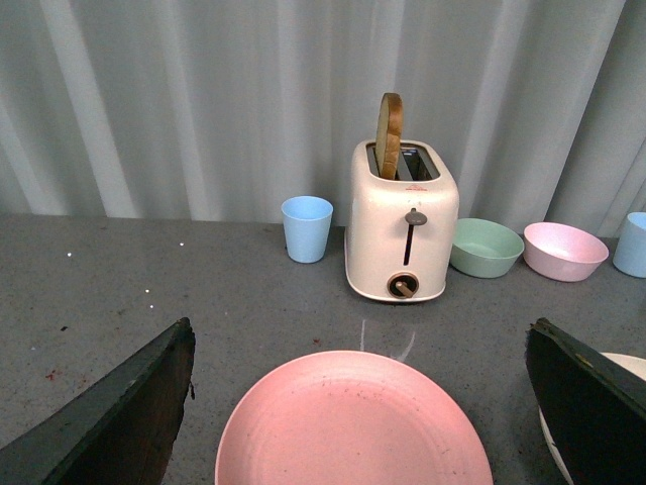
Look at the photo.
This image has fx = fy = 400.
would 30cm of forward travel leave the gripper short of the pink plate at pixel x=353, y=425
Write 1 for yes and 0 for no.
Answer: 0
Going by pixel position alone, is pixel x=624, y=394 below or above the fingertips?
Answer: Below.
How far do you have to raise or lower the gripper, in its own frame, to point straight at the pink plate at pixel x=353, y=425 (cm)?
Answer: Down 27.6cm.
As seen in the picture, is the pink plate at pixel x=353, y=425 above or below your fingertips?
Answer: Below.
